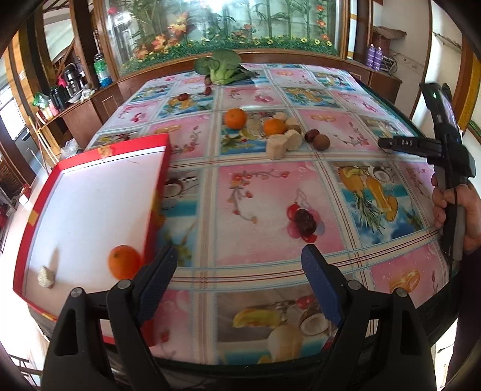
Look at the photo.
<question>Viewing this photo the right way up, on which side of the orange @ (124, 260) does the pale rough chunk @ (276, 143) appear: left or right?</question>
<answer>right</answer>
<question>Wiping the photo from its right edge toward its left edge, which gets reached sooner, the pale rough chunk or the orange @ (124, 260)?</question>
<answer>the pale rough chunk</answer>
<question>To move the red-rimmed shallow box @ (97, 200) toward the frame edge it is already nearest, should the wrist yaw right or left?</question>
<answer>right</answer>
